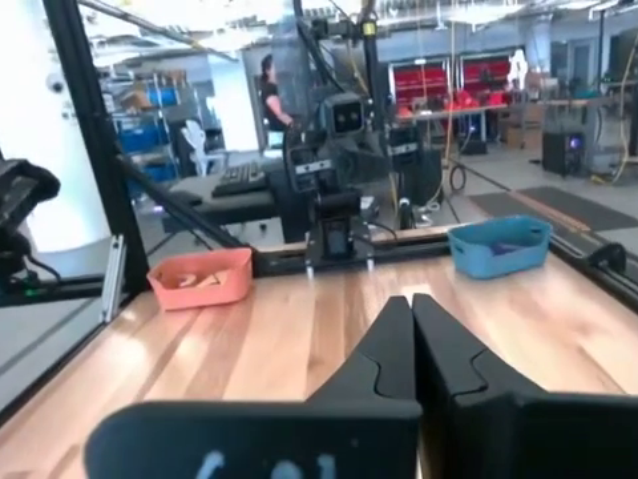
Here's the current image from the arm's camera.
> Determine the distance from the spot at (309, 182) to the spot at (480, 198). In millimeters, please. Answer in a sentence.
The vector from the spot at (309, 182) to the spot at (480, 198) has a length of 4037 millimeters.
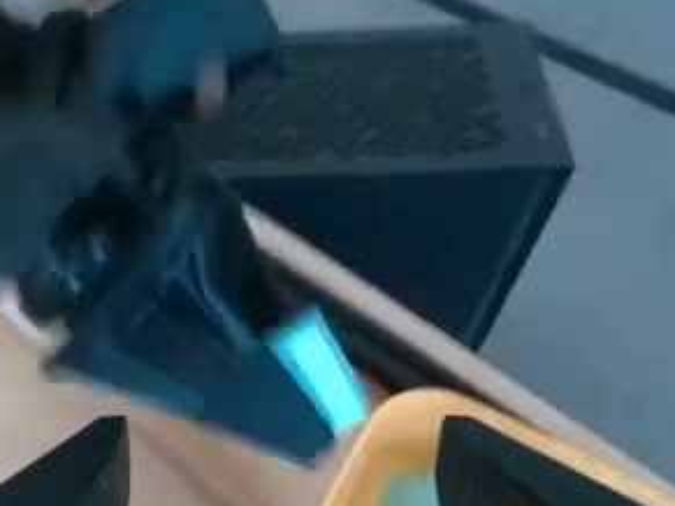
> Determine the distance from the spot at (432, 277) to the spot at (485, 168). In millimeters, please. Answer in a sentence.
The vector from the spot at (432, 277) to the spot at (485, 168) has a length of 204 millimeters.
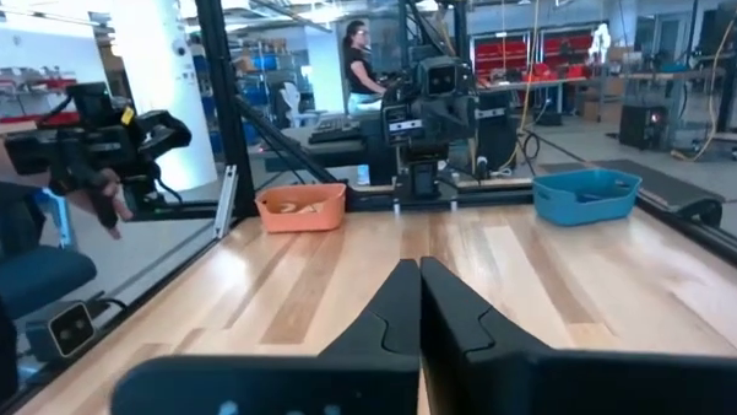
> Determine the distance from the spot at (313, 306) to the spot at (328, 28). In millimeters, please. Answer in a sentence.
The vector from the spot at (313, 306) to the spot at (328, 28) has a length of 4195 millimeters.
